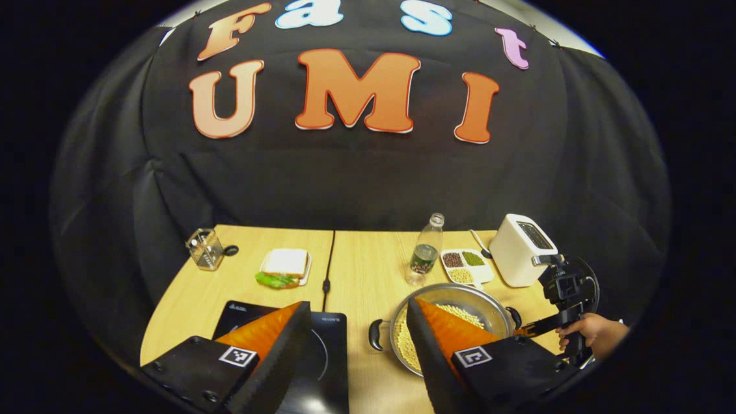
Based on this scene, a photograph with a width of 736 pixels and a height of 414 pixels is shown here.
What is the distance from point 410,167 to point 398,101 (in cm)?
24.6

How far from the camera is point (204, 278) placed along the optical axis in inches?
15.66

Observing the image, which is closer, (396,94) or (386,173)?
(396,94)

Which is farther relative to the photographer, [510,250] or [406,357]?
[510,250]

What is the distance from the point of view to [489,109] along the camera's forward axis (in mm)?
549

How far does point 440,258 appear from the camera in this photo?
583mm

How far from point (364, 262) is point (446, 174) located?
0.437 metres

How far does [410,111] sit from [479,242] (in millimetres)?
549

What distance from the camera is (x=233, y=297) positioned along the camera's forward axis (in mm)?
375

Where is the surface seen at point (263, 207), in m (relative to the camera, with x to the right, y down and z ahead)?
(-0.392, 0.003, 0.707)

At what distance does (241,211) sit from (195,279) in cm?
38.7

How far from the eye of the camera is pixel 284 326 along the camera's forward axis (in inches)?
3.84

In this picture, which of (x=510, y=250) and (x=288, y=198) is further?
(x=288, y=198)

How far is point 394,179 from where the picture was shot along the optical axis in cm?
67.8

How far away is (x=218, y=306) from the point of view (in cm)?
33.7

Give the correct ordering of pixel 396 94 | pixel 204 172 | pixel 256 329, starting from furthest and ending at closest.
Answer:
pixel 204 172
pixel 396 94
pixel 256 329

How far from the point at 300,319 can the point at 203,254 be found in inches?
19.65

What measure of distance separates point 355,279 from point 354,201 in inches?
12.43

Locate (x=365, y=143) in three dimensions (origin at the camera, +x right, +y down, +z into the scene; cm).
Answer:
(-0.6, -22.2, 60.8)

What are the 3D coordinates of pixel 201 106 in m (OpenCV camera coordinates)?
(-0.572, -0.407, 0.452)

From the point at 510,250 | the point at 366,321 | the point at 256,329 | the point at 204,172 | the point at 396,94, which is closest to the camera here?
the point at 256,329

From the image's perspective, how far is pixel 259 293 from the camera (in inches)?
16.14

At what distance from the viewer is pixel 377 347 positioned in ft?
0.930
